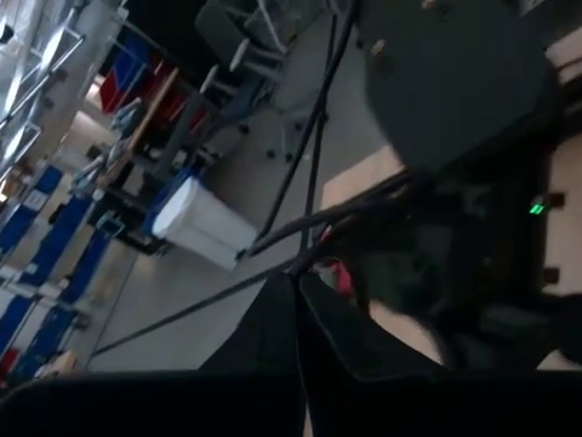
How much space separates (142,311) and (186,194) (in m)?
1.962

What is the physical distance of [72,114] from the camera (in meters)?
5.269

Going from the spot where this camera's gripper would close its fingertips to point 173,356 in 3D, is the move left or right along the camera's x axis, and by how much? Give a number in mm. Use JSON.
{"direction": "left", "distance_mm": 880}

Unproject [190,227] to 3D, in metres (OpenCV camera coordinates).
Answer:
(-0.672, 0.061, 2.593)

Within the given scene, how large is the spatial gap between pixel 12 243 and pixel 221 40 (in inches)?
154.66

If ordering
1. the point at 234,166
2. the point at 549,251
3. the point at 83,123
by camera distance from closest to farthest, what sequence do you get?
the point at 549,251
the point at 234,166
the point at 83,123

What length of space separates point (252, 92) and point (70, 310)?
3.904 m

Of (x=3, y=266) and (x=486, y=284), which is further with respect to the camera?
(x=3, y=266)

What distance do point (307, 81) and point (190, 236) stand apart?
1863 millimetres

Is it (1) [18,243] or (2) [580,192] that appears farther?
(1) [18,243]

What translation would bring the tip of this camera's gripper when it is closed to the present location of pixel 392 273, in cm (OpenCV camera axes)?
(4.5, 0.7, 8.4)

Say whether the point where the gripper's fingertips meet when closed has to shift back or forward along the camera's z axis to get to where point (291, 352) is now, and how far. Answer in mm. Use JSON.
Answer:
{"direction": "back", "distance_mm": 46}

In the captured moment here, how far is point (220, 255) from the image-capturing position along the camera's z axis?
2829 mm

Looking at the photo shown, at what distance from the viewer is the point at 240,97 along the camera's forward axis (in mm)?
3106

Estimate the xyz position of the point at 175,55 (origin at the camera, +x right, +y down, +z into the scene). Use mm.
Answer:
(-1141, -1601, 3789)

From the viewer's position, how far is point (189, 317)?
3.023 metres

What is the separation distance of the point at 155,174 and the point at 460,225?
354.0cm

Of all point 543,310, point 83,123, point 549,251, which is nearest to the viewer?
point 543,310

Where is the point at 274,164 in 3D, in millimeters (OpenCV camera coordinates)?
(-146, -461, 3364)

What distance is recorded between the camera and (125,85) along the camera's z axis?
4.689 metres

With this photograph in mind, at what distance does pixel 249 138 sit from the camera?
4.264 metres

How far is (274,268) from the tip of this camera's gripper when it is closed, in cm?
238.3

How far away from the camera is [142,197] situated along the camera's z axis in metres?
3.826

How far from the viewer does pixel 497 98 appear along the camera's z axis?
148 mm

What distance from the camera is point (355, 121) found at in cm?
270.8

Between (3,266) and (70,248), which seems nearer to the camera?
(3,266)

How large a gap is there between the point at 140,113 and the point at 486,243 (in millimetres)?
4076
